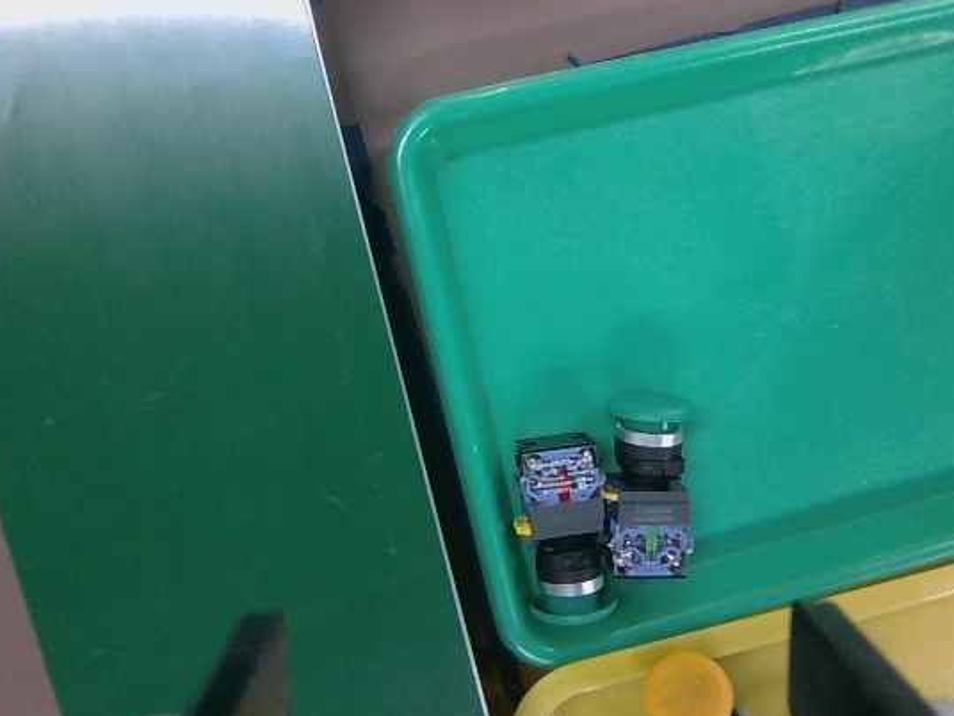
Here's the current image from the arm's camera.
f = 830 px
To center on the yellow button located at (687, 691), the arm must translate right.
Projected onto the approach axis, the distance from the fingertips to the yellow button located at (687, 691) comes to 17.5 cm.
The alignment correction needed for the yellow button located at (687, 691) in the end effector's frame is 7.8 cm right and 11.5 cm down.
